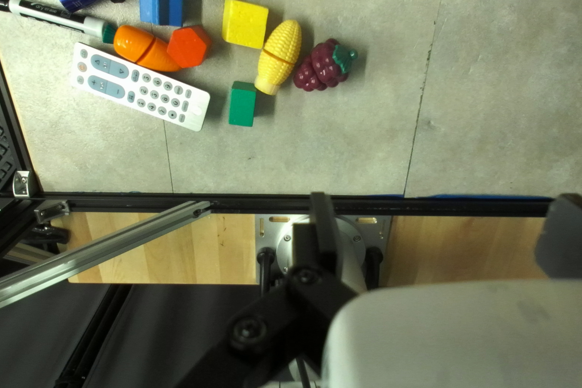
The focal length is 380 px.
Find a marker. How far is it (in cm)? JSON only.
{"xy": [65, 18], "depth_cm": 39.4}
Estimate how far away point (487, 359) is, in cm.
6.6
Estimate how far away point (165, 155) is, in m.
0.485
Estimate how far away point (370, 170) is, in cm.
49.4
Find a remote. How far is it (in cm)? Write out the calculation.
Location: (106, 75)
Edge pixels: (73, 63), (205, 113)
Span in pixels = sqrt((205 - 73)^2 + (113 - 63)^2) = 141 px
True span: about 14.9 cm
Distance from the camera = focal length * true span / span in pixels = 380 * 14.9 / 141 = 40.2 cm
